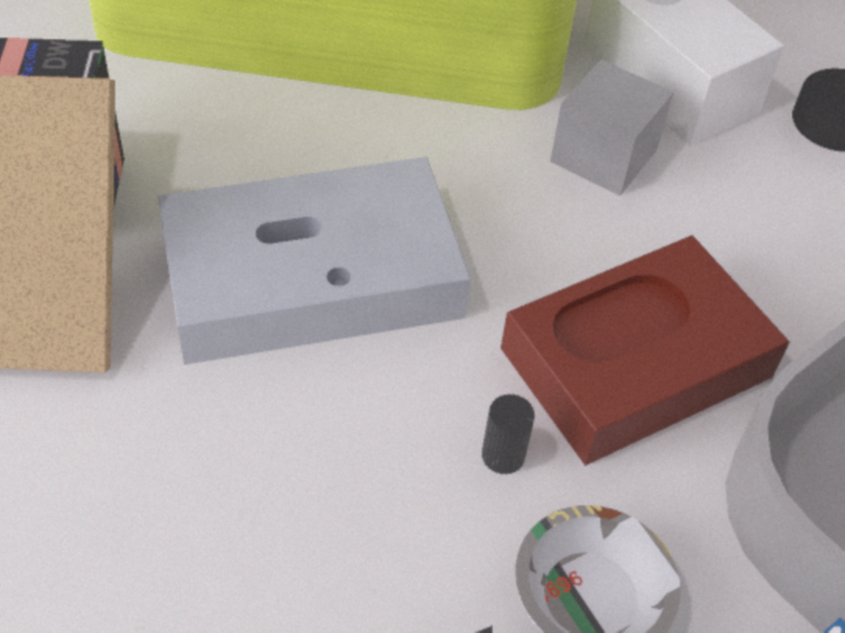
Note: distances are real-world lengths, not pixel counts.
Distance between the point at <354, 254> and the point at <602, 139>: 12.5 centimetres
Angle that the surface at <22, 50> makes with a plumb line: 90°
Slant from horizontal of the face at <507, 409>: 0°
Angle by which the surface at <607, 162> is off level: 90°
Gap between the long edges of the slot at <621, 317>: 3.0 centimetres
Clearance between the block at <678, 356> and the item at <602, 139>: 4.7 centimetres
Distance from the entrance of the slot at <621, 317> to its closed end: 0.5 centimetres
